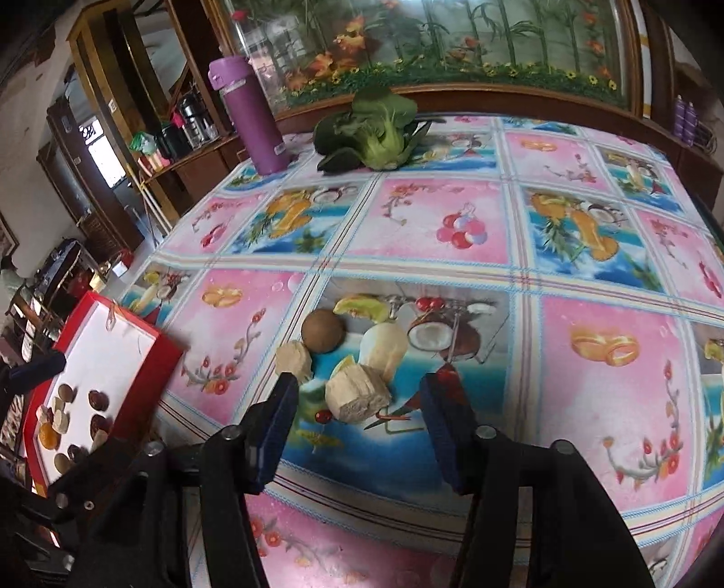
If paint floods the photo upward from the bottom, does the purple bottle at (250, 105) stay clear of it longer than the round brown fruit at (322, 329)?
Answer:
yes
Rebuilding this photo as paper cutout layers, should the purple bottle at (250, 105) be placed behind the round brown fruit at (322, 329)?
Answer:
yes
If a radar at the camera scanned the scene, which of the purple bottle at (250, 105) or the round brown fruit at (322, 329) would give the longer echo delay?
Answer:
the purple bottle
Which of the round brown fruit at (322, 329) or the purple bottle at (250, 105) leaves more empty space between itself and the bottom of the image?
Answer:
the purple bottle
